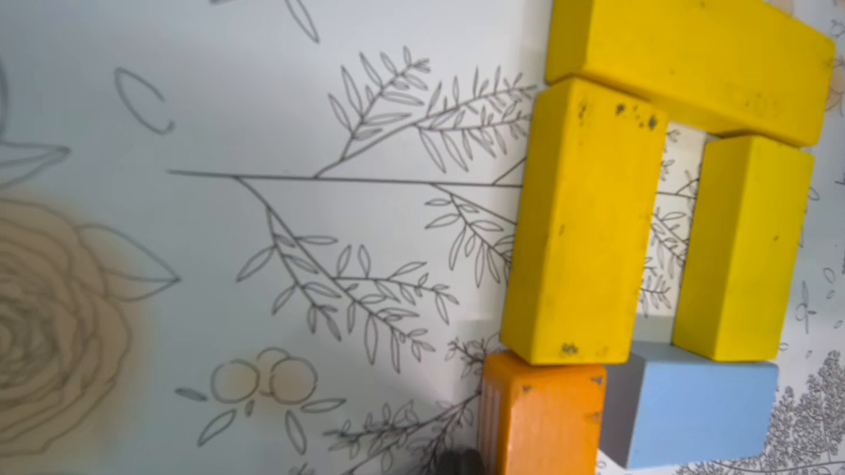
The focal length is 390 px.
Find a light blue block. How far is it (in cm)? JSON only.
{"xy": [687, 406], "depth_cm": 10.6}
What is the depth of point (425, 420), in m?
0.093
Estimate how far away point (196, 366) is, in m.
0.073
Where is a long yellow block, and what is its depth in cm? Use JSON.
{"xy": [753, 190], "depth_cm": 10.8}
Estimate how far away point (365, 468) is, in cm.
8.8
